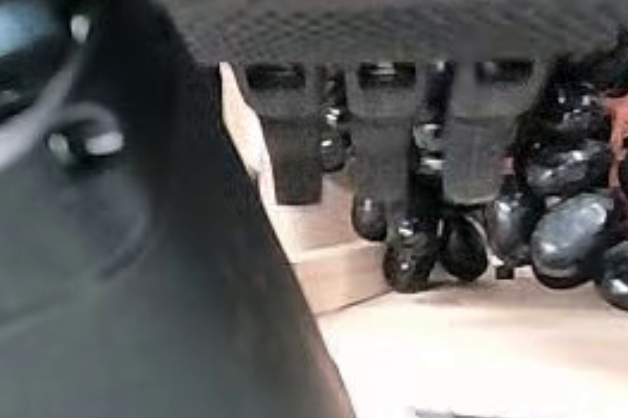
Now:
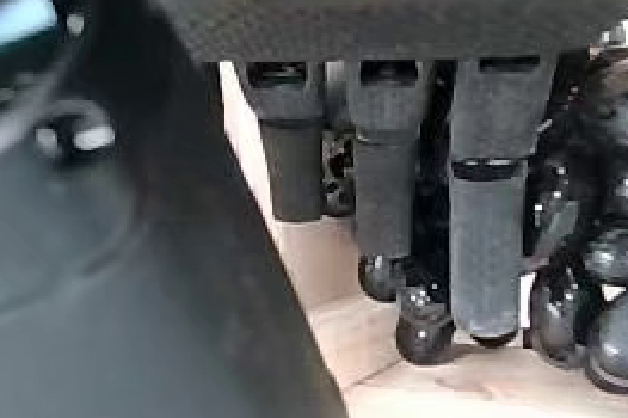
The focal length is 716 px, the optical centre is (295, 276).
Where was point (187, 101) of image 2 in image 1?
on the gripper
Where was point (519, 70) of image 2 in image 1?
on the gripper
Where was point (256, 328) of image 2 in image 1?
on the gripper
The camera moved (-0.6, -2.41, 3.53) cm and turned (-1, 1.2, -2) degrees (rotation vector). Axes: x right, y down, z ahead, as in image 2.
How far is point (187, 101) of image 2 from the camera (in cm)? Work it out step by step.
Match in image 1: it moves with the camera, so can't triangulate
Estimated depth ≈ 6.2 cm
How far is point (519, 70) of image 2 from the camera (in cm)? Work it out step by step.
Match in image 1: it moves with the camera, so can't triangulate
Estimated depth ≈ 10.4 cm
